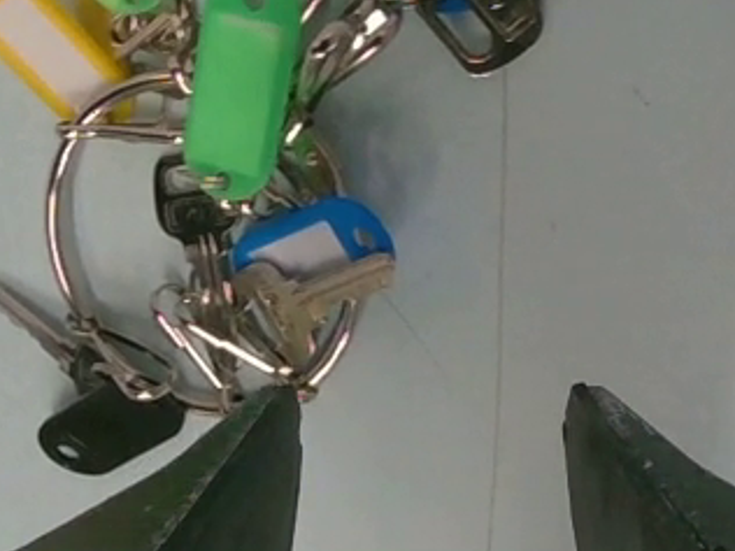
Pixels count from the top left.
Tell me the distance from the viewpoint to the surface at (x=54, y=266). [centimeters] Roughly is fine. 26
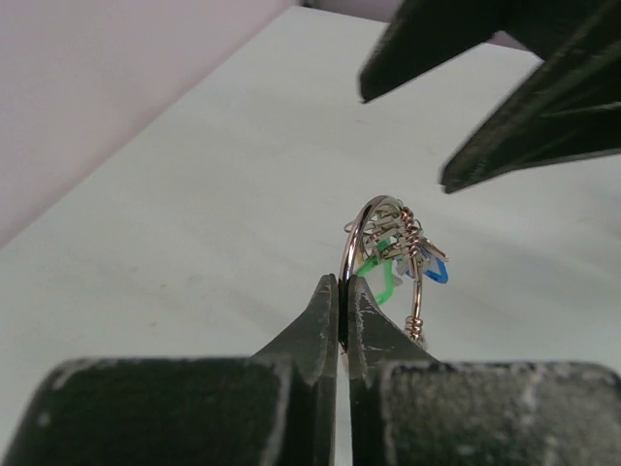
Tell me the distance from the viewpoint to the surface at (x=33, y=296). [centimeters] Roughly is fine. 53
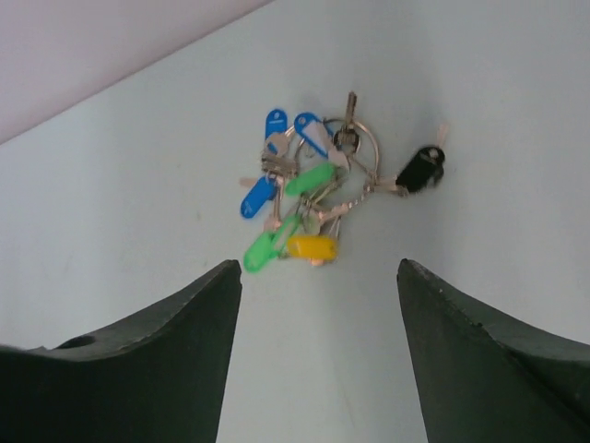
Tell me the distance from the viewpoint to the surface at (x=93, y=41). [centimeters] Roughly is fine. 44
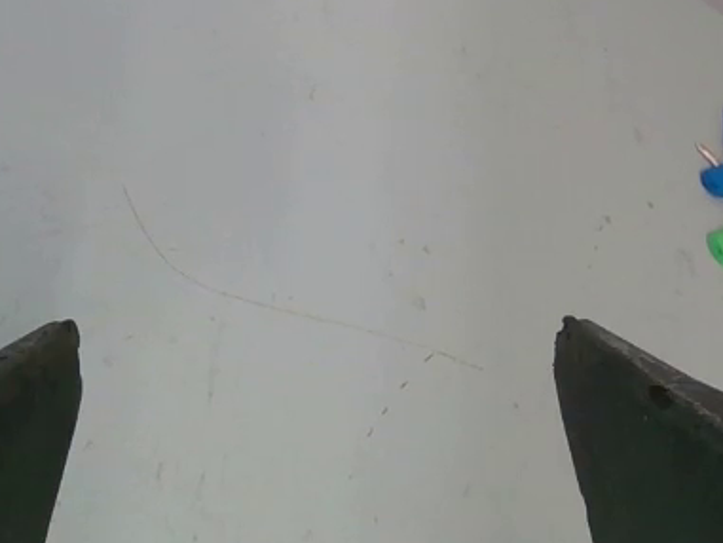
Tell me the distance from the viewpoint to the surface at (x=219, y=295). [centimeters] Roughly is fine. 29
